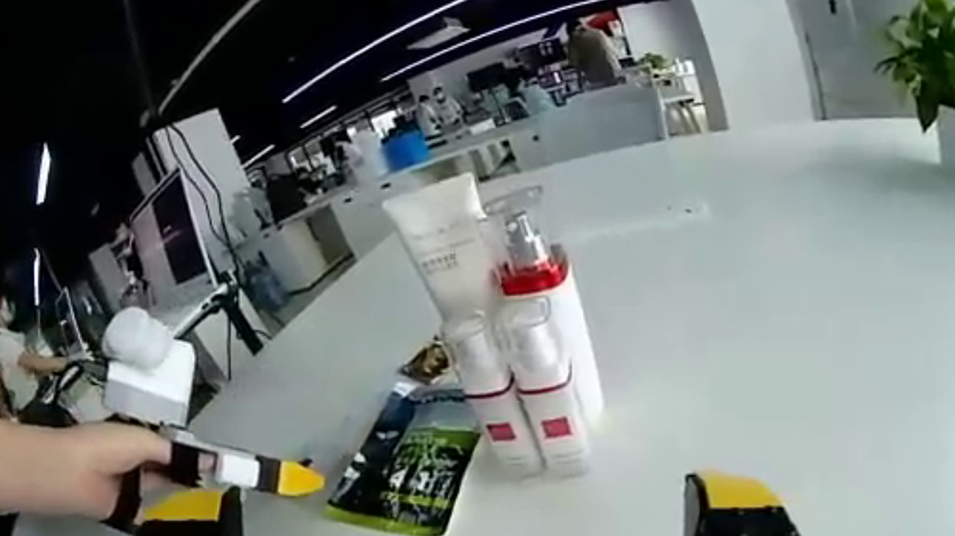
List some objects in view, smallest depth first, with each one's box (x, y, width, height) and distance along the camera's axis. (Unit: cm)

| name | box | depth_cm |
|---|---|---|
| white squeeze tube | [499, 298, 92, 179] | 19.4 |
| white squeeze tube | [440, 313, 103, 164] | 21.0 |
| small white red bottle | [484, 187, 120, 238] | 21.5 |
| white squeeze tube | [383, 174, 115, 146] | 23.1 |
| computer monitor | [130, 170, 85, 141] | 63.7 |
| computer monitor | [517, 38, 49, 33] | 405.3 |
| computer monitor | [467, 63, 42, 30] | 462.9 |

